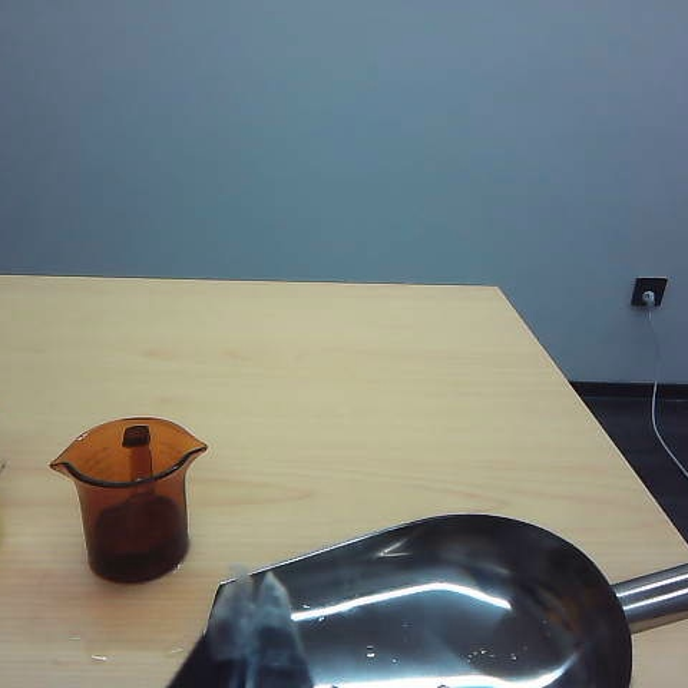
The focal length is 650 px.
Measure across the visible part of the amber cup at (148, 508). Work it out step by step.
Real span ≈ 8.2 cm
Edges: (113, 420), (173, 569)
Span in pixels = √((173 - 113)² + (569 - 420)²) = 161 px
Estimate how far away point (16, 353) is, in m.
0.551
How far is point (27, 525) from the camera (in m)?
0.359
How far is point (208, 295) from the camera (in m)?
0.685
